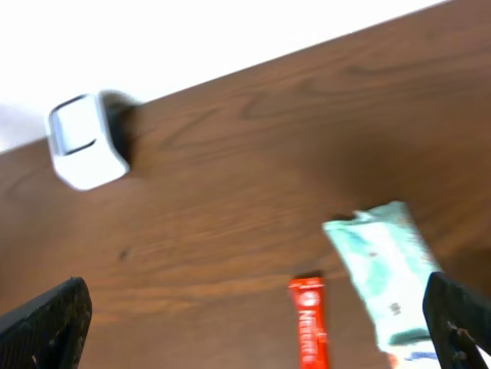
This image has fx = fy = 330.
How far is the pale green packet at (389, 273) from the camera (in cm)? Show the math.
Real span ≈ 7.7 cm
Edge pixels: (357, 289), (431, 255)
Apparent span = √((431 − 357)² + (289 − 255)²) = 81 px
Depth = focal length × real span ÷ apparent span = 330 × 7.7 ÷ 81 = 31.4 cm
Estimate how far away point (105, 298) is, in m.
0.43
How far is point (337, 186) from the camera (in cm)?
40.6
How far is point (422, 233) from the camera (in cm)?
35.2
